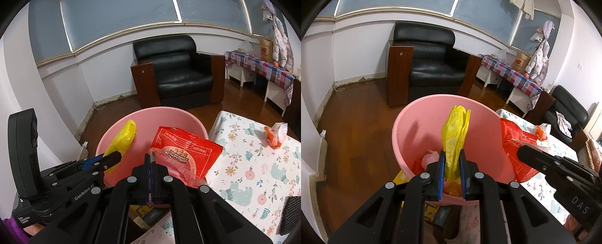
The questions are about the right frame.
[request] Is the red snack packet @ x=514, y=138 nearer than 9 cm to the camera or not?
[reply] No.
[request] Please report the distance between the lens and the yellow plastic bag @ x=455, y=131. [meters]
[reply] 0.127 m, roughly.
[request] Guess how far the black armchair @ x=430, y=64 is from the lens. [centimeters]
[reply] The camera is 102.3 cm from the black armchair @ x=430, y=64.
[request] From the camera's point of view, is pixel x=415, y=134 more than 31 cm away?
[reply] No.
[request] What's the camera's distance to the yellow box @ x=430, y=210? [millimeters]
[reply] I'd say 259 mm.
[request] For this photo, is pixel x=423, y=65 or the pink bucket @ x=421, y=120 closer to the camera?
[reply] That's the pink bucket @ x=421, y=120.
